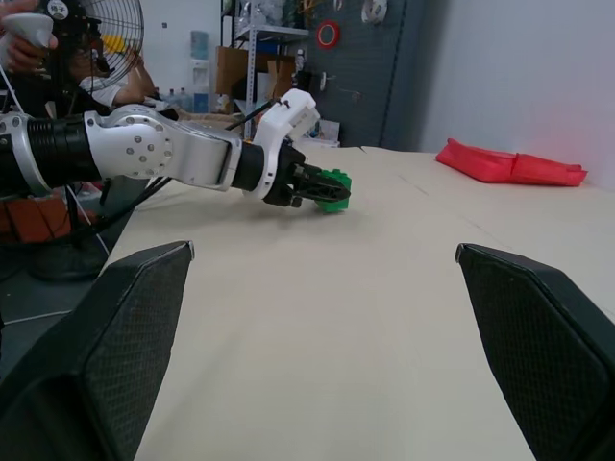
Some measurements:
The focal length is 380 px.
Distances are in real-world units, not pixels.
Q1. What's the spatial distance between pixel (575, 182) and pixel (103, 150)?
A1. Straight-line distance, pixel (575, 182) to pixel (103, 150): 79.6 centimeters.

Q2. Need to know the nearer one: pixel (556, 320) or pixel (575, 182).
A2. Of pixel (556, 320) and pixel (575, 182), nearest the camera position is pixel (556, 320).

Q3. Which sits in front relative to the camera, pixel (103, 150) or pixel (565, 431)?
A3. Comparing pixel (103, 150) and pixel (565, 431), the smaller distance from the camera belongs to pixel (565, 431).

